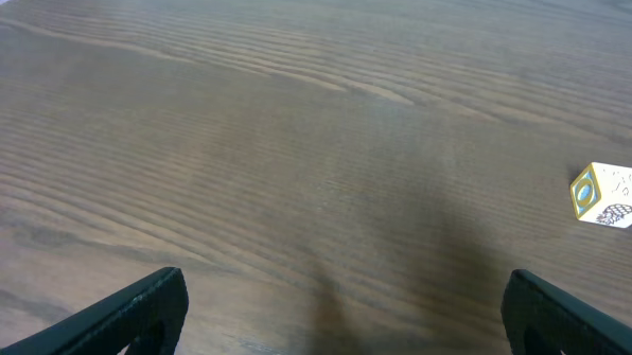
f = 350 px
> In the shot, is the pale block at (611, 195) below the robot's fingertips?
no
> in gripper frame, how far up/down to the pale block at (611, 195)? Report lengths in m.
down by 0.037 m
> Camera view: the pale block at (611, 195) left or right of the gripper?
right
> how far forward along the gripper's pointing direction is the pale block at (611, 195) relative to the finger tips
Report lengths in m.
0.110 m
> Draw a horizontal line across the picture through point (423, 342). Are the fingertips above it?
yes
